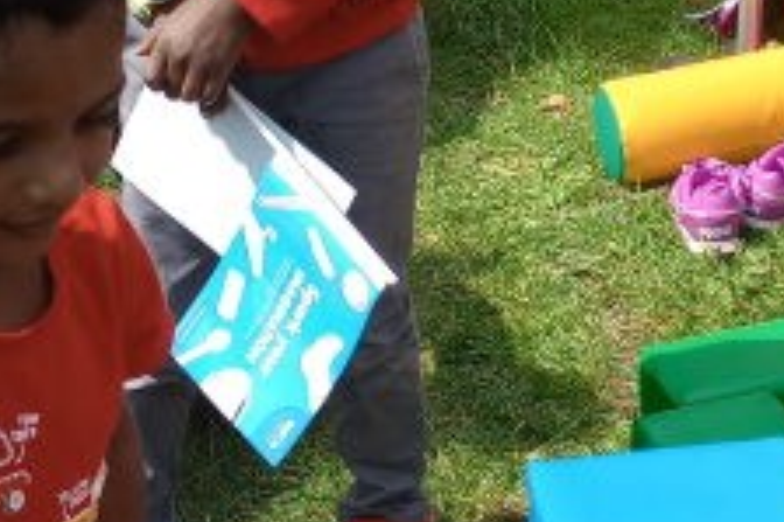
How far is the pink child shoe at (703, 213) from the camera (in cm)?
365.2
